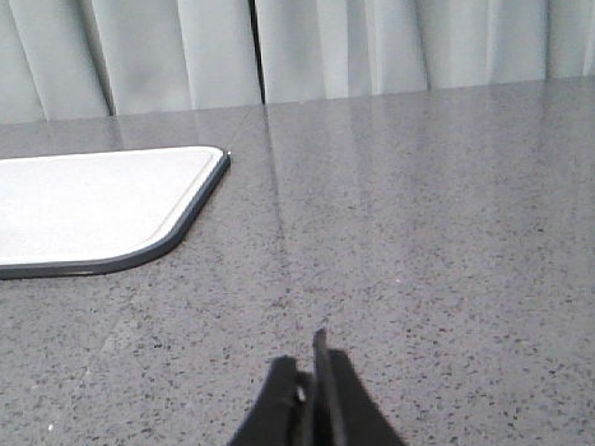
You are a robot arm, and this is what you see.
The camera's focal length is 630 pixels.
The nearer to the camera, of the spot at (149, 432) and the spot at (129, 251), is the spot at (149, 432).
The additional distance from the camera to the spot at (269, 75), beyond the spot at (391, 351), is 19.0 in.
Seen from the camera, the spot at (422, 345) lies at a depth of 11.1 in.
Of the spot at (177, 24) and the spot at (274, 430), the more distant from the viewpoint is the spot at (177, 24).
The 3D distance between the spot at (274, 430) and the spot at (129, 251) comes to 12.7 in.
